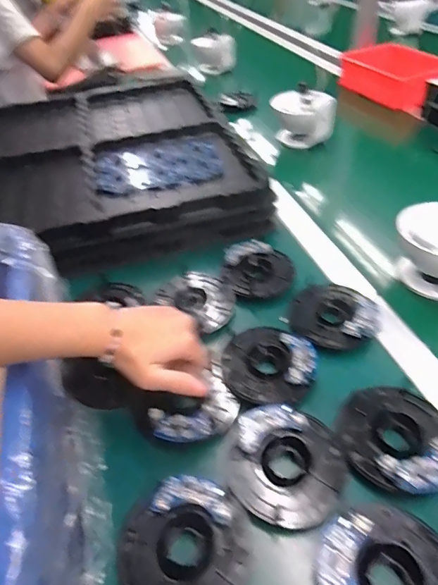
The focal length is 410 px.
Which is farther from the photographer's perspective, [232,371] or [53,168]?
[53,168]

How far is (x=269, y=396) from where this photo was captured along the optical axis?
1.383 feet

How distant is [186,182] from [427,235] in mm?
375

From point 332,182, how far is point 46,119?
838 millimetres

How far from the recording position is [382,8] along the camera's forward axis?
1.48m

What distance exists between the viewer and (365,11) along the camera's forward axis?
110.5 cm

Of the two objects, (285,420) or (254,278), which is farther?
(254,278)

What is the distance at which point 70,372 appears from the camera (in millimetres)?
396

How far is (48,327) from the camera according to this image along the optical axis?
12.14 inches

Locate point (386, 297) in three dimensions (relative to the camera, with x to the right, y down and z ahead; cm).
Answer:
(23.6, 0.7, 58.2)

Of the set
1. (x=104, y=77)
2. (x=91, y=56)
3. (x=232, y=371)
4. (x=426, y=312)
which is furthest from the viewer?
(x=91, y=56)

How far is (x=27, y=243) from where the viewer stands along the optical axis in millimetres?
445

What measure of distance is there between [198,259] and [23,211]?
0.31m

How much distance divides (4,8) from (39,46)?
0.17m

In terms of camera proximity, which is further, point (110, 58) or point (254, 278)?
point (110, 58)

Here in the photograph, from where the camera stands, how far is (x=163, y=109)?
36.57 inches

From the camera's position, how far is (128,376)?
1.156ft

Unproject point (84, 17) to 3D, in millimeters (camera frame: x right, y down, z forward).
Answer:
(-417, -854, 1285)

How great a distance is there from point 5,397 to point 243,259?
34.8cm

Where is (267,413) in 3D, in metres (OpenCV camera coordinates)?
(0.046, 0.115, 0.394)

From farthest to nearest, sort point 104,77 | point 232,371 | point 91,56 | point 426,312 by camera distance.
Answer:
point 91,56 > point 104,77 > point 426,312 > point 232,371

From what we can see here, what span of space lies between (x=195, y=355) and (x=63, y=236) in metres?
0.29

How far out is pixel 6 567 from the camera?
0.792 feet
